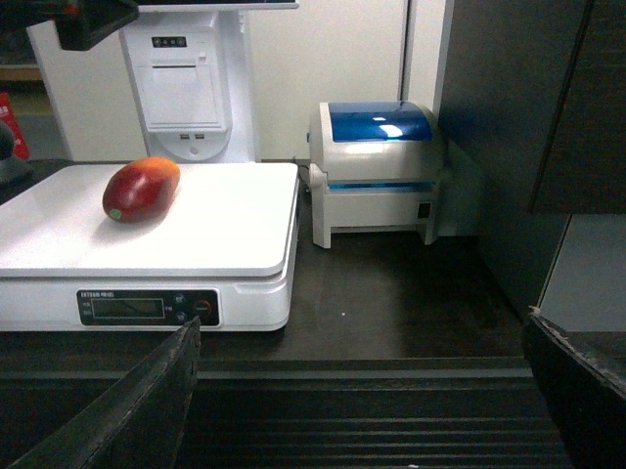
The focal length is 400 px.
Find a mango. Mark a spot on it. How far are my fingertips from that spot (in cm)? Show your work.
Where the fingertips would meet: at (354, 333), depth ≈ 10.1 cm
Mango: at (140, 189), depth ≈ 39.7 cm
Forward = object depth - fingertip depth = 39.7 - 10.1 = 29.6 cm
Right of the fingertips ≈ -18.9 cm
Down from the fingertips ≈ -7.8 cm
Straight-line distance = √(forward² + right² + down²) = √(29.6² + (-18.9)² + (-7.8)²) = 36.0 cm
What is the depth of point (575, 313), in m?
0.380
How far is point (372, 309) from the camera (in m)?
0.434
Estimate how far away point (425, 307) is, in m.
0.434
